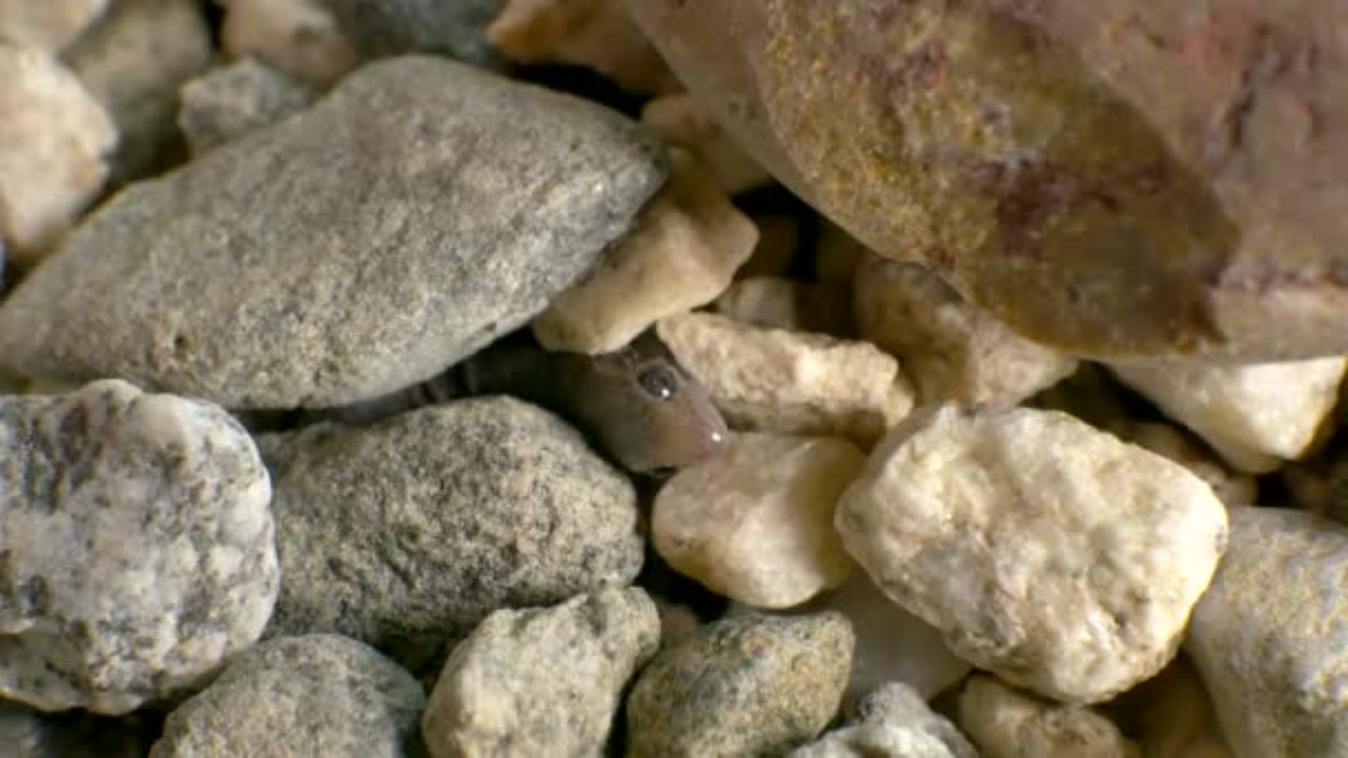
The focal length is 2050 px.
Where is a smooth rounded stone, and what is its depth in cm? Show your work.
Pixel: (1036, 544)
Edge pixels: (854, 486), (1196, 597)
Size in the image = √((1196 - 854)² + (597 - 486)²) = 360 px
Physical size ≈ 1.4 cm
Depth = focal length × physical size / size in the image = 2050 × 1.4 / 360 = 8.0 cm
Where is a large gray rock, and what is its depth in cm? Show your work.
Pixel: (442, 521)
Edge pixels: (278, 544), (632, 499)
Size in the image = √((632 - 278)² + (544 - 499)²) = 357 px
Physical size ≈ 1.4 cm
Depth = focal length × physical size / size in the image = 2050 × 1.4 / 357 = 8.0 cm
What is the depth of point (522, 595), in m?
0.082
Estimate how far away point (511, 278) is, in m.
0.083
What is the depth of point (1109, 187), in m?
0.072
